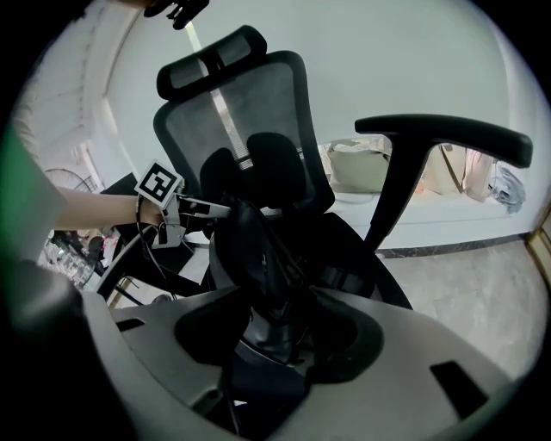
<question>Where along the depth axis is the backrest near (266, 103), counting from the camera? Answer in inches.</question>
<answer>approximately 10.7 in</answer>
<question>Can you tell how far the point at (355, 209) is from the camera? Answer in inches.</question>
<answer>approximately 19.1 in</answer>
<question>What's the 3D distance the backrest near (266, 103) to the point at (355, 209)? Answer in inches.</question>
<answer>approximately 19.0 in</answer>
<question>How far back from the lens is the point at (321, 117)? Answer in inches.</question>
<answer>approximately 17.0 in</answer>
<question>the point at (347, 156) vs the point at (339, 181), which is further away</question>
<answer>the point at (339, 181)</answer>
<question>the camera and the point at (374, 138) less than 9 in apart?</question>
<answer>no</answer>
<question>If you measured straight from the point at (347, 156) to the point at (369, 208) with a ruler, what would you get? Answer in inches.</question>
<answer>approximately 9.0 in</answer>
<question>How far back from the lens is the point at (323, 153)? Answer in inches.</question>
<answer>approximately 21.1 in</answer>
